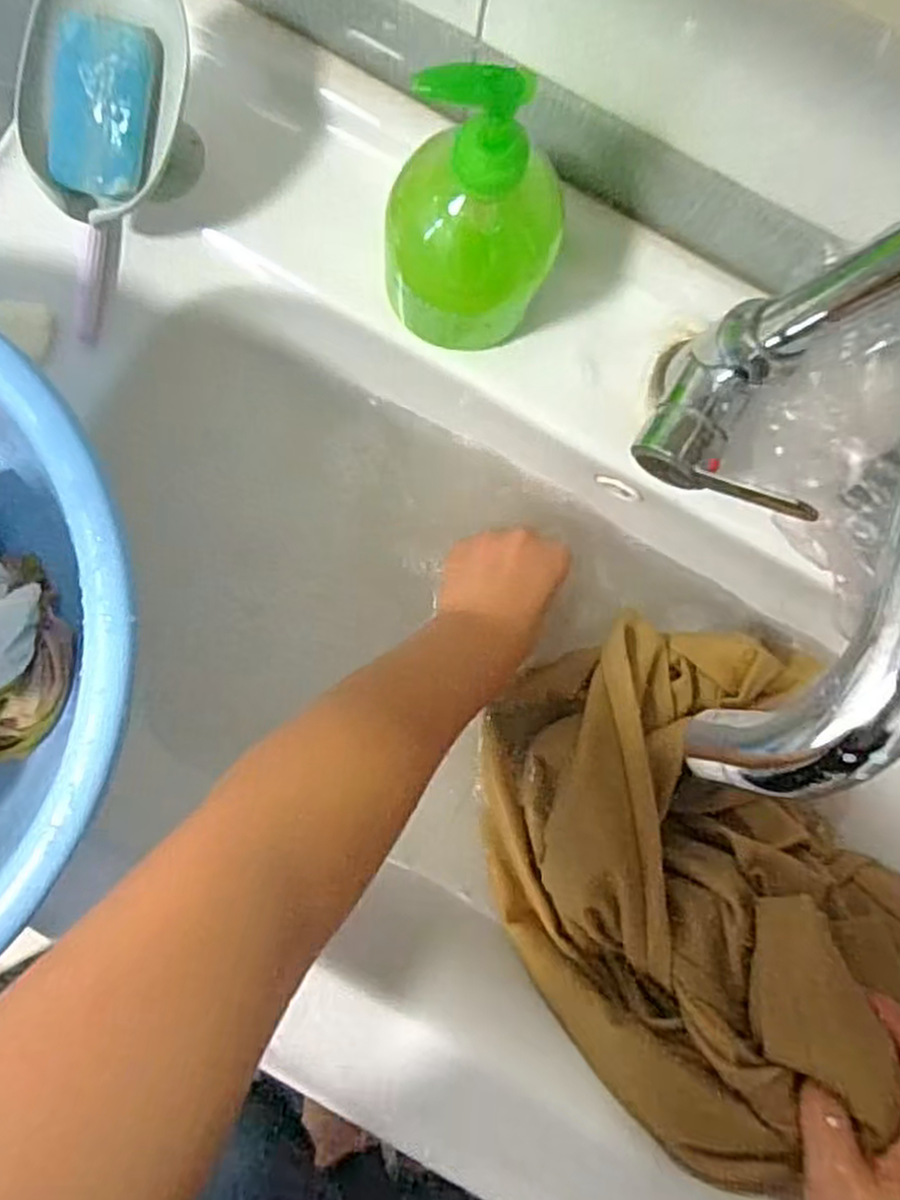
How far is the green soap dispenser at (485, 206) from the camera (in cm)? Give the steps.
Endpoints: (472, 62), (472, 350)
Actual size ≈ 13.0 cm
Size in pixels = 350 - 62 = 288 px
Focal length ≈ 770 px
Distance from the camera = focal length · actual size / size in pixels = 770 · 13.0 / 288 = 34.8 cm
